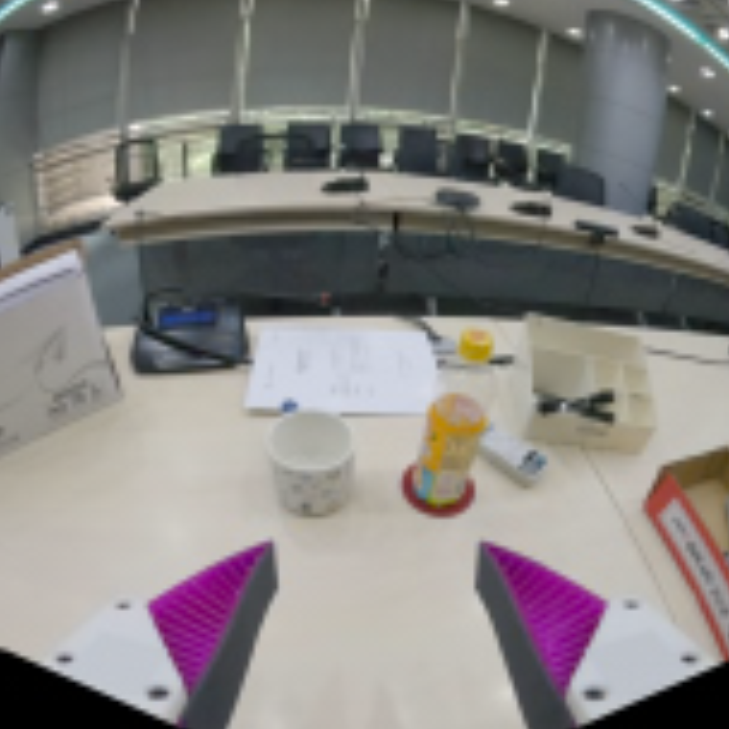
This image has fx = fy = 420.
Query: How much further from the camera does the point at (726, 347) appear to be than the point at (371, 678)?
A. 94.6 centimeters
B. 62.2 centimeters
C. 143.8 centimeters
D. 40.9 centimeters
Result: B
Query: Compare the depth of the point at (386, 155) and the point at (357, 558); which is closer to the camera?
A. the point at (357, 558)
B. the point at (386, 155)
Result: A
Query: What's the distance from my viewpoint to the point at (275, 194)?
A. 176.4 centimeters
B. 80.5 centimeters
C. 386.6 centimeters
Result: A
